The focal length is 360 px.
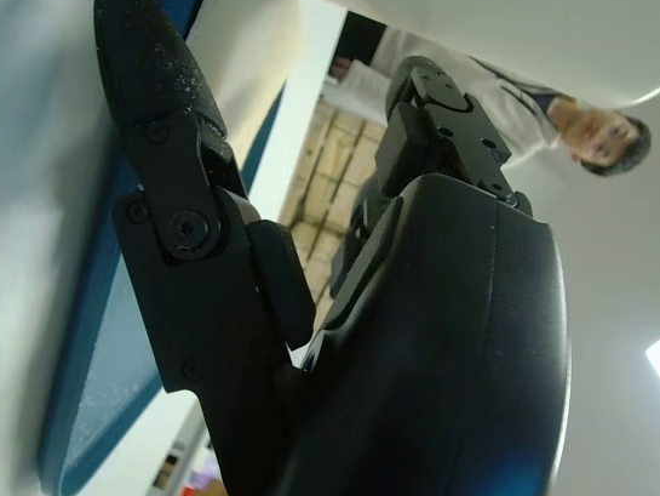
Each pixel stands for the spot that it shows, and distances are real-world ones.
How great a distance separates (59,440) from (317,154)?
9.537ft

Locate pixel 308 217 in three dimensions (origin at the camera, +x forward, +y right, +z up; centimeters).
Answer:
(314.2, -19.0, 26.1)

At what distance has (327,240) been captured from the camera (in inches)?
126.54

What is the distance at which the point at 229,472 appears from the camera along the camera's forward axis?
0.070 m

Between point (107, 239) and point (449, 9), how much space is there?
0.162m

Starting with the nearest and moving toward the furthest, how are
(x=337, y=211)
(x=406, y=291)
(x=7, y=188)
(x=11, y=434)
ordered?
(x=406, y=291)
(x=7, y=188)
(x=11, y=434)
(x=337, y=211)

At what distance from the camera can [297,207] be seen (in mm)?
3106

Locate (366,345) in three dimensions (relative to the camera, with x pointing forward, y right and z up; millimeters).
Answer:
(62, 6, -17)

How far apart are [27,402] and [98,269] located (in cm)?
6.7

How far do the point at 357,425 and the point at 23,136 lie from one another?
0.382ft

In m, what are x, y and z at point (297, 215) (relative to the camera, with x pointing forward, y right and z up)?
(3.125, -0.283, 0.281)

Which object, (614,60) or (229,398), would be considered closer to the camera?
(229,398)

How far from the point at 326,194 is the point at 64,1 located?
300.6 centimetres

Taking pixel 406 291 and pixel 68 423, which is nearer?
pixel 406 291

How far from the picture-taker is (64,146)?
0.114 metres

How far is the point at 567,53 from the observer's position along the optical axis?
0.136 m

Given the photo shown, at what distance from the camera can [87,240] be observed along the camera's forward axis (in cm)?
14.6

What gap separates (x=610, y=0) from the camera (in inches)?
4.75

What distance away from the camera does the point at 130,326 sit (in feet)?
0.705

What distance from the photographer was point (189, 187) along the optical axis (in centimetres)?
7.4

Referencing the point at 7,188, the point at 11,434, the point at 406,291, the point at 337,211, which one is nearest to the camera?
the point at 406,291

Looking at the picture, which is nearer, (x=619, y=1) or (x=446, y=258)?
(x=446, y=258)

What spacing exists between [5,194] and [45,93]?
0.103 ft
